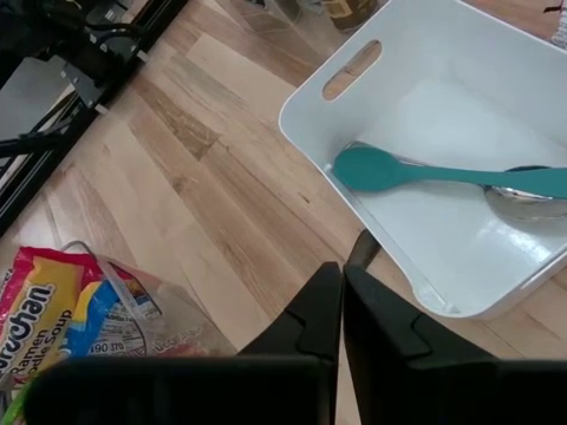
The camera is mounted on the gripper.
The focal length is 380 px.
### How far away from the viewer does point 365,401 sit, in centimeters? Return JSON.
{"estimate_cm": 7.7}

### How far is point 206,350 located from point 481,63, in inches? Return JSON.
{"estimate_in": 12.3}

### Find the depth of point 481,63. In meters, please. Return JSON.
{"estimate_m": 0.258}

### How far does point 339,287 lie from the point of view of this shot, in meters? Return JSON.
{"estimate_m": 0.086}

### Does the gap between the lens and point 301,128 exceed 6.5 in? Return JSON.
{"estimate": true}

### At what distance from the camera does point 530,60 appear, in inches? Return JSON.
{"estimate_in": 8.4}

